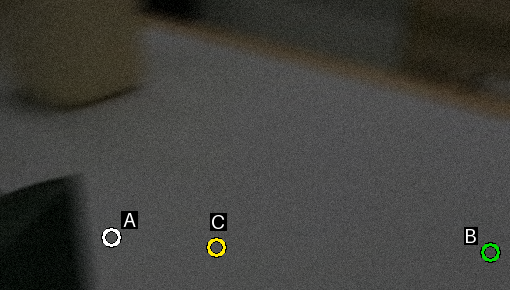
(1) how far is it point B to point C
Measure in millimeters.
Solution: 129mm
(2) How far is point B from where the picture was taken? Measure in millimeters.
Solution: 254mm
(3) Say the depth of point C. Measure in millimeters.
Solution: 257mm
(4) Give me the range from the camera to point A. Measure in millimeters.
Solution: 263mm
